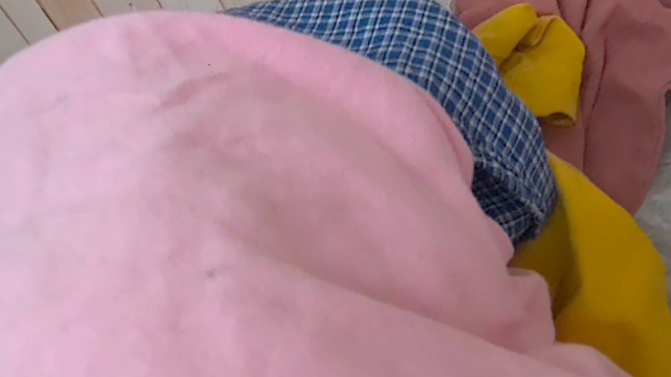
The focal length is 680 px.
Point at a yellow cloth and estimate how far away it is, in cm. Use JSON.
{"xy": [530, 44], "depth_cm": 29.7}
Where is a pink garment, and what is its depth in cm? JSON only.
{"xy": [191, 363], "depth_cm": 10.5}
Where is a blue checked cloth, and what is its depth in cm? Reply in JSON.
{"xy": [367, 18], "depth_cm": 21.6}
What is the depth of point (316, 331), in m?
0.11
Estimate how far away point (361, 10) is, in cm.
22.0
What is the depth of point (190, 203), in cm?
12.0
